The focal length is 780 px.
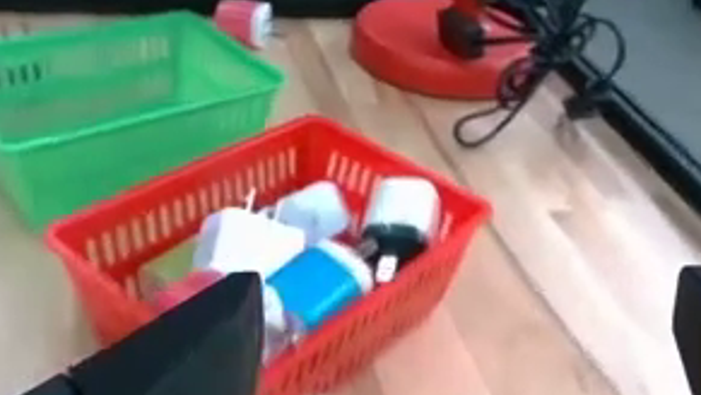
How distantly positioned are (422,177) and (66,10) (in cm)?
37.3

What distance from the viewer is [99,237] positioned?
1.060 ft

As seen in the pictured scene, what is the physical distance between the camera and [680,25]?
10.641ft

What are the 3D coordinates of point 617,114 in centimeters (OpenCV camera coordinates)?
(18.9, -5.9, 53.9)

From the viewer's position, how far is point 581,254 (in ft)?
1.398

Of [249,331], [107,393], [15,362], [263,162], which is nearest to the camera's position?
[107,393]

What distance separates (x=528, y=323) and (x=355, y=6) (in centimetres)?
37.1

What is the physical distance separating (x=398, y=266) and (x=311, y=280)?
0.050 meters

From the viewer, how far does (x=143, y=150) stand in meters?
0.394

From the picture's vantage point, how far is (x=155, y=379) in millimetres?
76

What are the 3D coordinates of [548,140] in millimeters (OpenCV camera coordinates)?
(134, -38, 523)

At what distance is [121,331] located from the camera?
0.964 ft

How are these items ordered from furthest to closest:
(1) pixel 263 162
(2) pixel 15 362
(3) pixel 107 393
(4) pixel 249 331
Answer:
(1) pixel 263 162
(2) pixel 15 362
(4) pixel 249 331
(3) pixel 107 393

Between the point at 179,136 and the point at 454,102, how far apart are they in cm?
22.3

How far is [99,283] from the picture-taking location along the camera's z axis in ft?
0.937

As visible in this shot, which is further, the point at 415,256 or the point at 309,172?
the point at 309,172

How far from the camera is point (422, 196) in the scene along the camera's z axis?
0.339m

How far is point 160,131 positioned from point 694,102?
2570mm

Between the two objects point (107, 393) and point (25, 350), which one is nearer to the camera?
point (107, 393)

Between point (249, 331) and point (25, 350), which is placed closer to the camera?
point (249, 331)

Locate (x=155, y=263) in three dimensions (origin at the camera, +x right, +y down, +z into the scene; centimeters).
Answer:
(-8.1, 2.8, 33.9)

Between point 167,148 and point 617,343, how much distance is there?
0.242 meters

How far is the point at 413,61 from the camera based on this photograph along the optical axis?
1.804 ft
